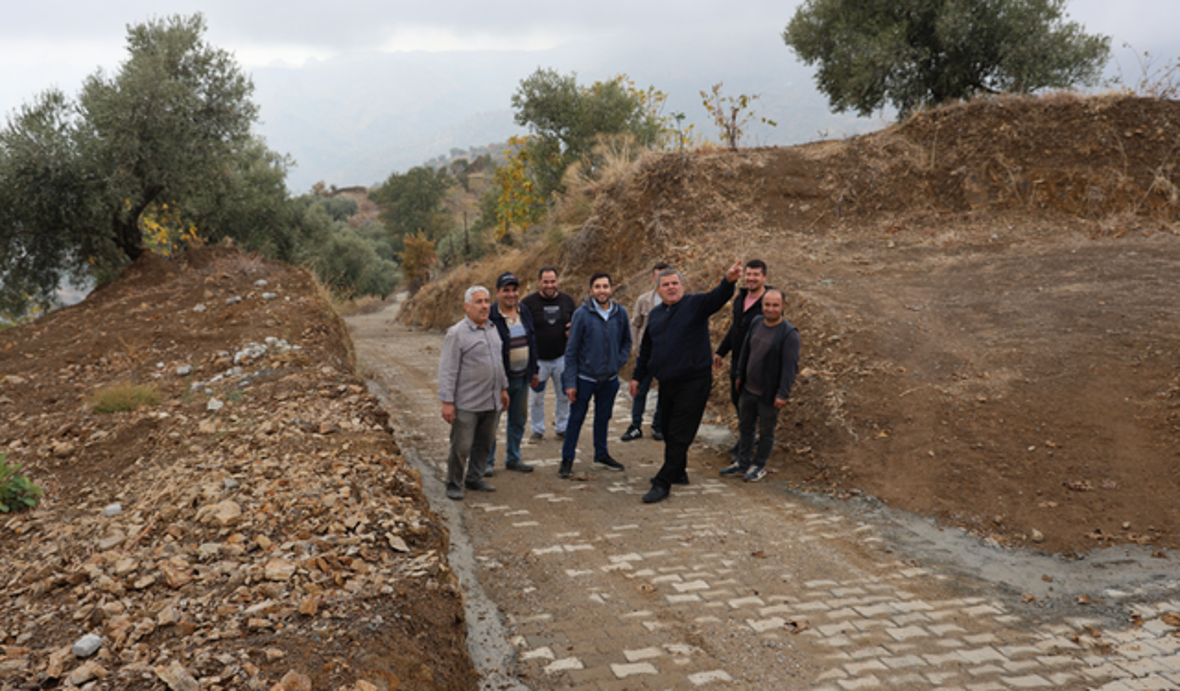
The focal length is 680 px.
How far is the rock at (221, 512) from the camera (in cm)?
455.9
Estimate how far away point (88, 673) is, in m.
2.880
